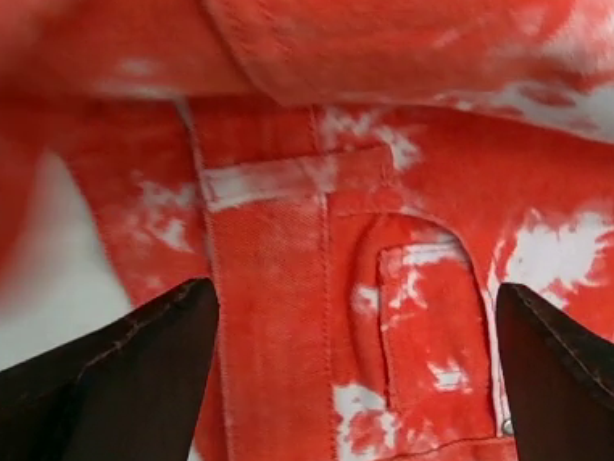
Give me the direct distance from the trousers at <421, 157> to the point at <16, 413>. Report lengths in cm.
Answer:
16.4 centimeters
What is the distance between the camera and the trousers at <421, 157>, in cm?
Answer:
21.6 centimeters
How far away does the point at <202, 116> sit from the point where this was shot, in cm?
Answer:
20.9 centimeters
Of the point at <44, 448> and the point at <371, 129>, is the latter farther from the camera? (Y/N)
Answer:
Y
